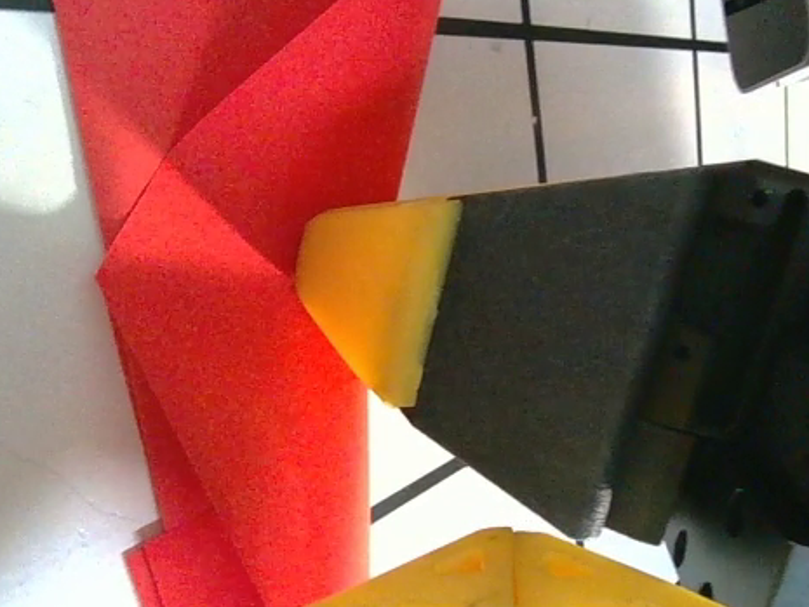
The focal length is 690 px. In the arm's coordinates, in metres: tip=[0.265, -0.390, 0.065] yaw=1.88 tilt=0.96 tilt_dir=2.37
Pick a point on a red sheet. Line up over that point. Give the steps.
Red sheet: at (246, 46)
Going straight down, the gripper lands at: (277, 487)
Gap right in the image ≈ -0.005 m
Gap up in the image ≈ 0.078 m
Image right, in the arm's axes = (cos(yaw), sin(yaw)) = (cos(1.88), sin(1.88)) = (-0.304, 0.953)
Image up, in the arm's axes = (-sin(yaw), cos(yaw)) = (-0.953, -0.304)
Move = gap right * image right + gap up * image up = -0.005 * (-0.304, 0.953) + 0.078 * (-0.953, -0.304) = (-0.073, -0.028) m
New position = tip + move = (0.265, -0.390) + (-0.073, -0.028) = (0.192, -0.418) m
Length of the move = sqrt((-0.073)^2 + (-0.028)^2) = 0.078 m
Lined up to begin with (within 0.02 m)? 0.078 >= 0.02, so no
